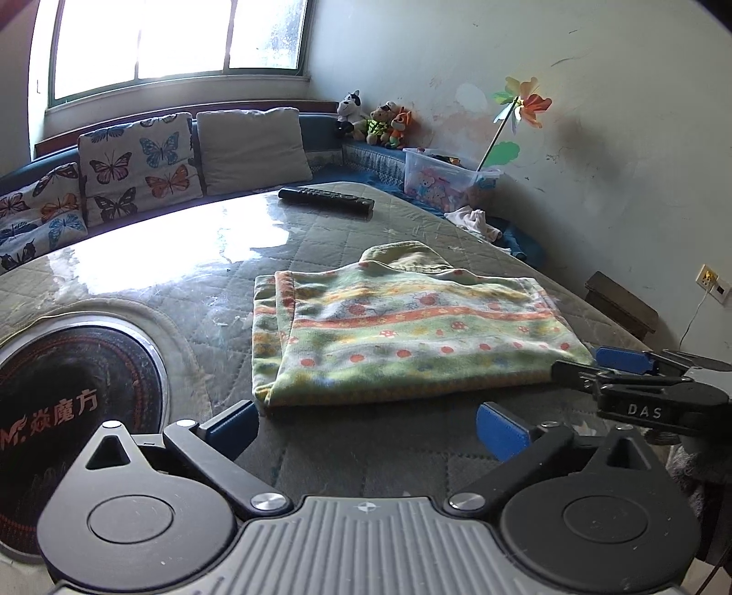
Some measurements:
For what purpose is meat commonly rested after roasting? To help it retain its juices
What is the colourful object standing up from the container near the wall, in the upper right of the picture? A toy pinwheel
Of the green fleece garment seen at column 403, row 330 and the quilted table cover seen at column 320, row 238, which sits deeper in the scene? the quilted table cover
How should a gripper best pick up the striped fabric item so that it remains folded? Grasp all layers together and lift gently
Relative to the camera, is the black remote seen at column 326, row 198 farther off than the spot at column 92, row 448? True or false? true
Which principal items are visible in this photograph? Folded cloth, remote, cushions, stuffed toys, plastic bin, pinwheel
